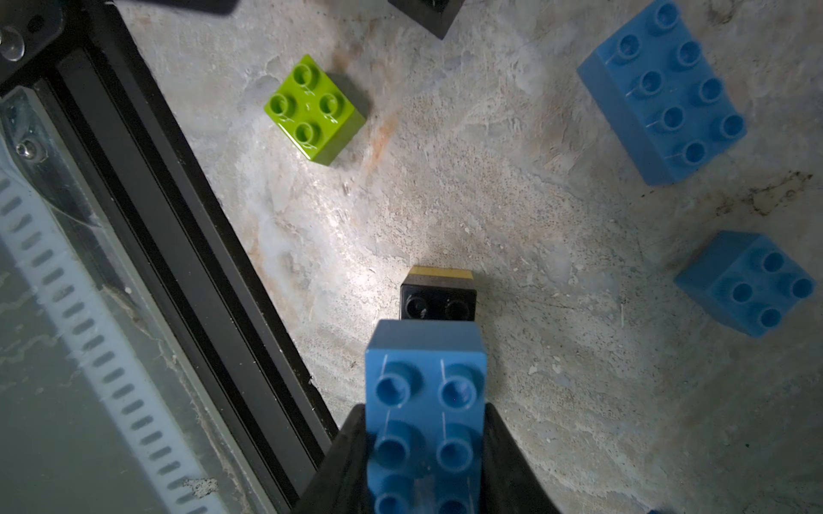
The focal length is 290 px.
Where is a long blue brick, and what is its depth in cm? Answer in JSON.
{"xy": [658, 91], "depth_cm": 11.4}
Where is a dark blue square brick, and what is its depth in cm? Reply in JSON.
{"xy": [744, 281], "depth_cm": 12.4}
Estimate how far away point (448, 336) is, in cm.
9.0
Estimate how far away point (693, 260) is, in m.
0.144
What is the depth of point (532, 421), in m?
0.166
